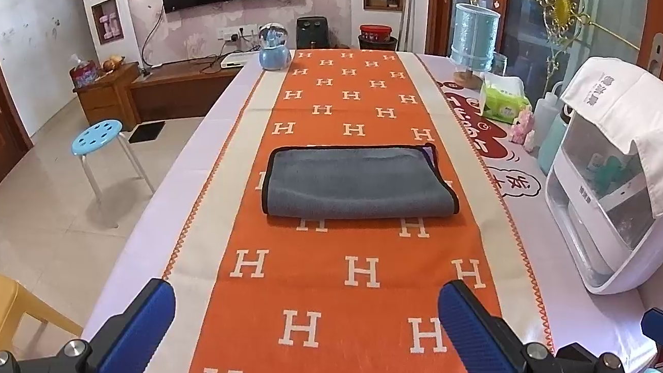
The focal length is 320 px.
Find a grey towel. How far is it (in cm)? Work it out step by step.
Pixel: (356, 181)
Opposite edges: (262, 185), (444, 180)
Size in pixels = √((444 - 262)² + (185 - 180)²) = 182 px
True size ≈ 29.7 cm
Depth = focal length × true size / size in pixels = 320 × 29.7 / 182 = 52.2 cm
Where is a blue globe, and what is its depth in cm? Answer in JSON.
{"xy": [274, 51], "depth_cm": 91.8}
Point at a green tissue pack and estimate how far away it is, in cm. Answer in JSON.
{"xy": [501, 99], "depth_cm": 64.1}
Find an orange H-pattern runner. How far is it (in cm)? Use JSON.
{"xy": [356, 306], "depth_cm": 35.7}
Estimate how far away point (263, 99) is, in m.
0.790
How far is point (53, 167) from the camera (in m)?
2.073
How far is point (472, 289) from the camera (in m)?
0.355
